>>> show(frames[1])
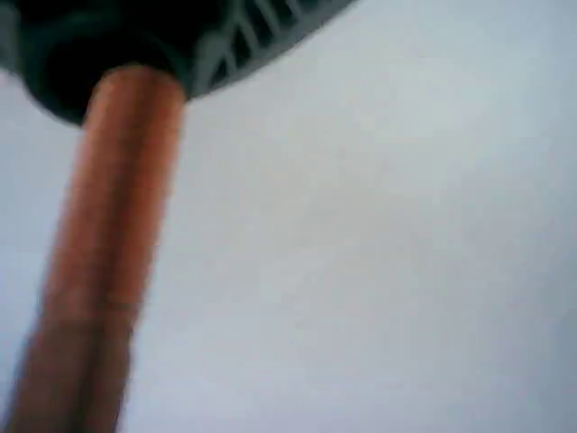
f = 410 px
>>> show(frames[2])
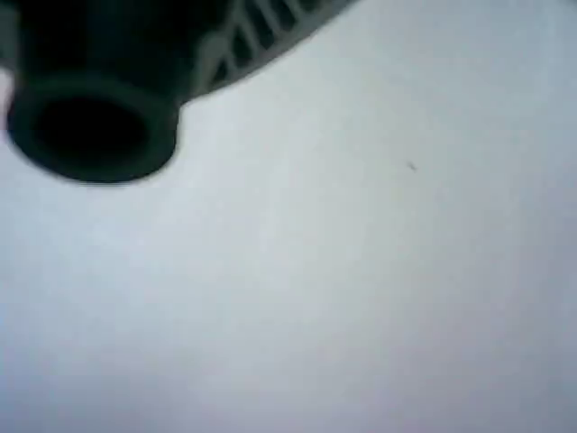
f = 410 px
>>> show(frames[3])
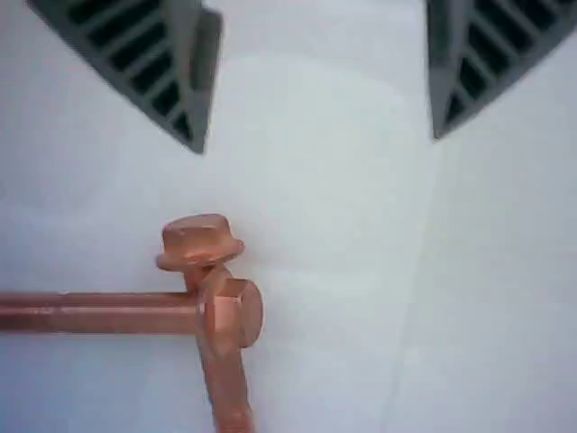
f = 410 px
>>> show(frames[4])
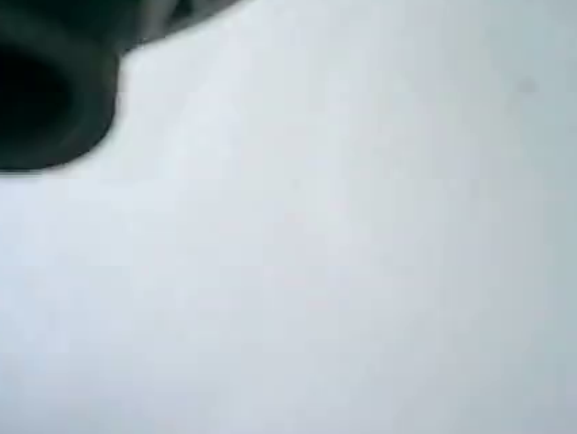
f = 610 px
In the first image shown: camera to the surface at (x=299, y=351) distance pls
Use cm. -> The camera is 20 centimeters from the surface at (x=299, y=351).
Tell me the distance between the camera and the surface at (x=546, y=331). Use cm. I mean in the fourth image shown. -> Somewhere near 19 centimeters.
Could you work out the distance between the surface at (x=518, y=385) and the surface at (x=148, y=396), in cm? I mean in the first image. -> roughly 16 centimeters
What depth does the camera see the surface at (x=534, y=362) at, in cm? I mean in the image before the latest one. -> It's 19 centimeters away.
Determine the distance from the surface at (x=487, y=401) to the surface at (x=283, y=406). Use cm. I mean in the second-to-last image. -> 10 centimeters or so.
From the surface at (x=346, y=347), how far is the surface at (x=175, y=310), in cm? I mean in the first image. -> About 9 centimeters apart.
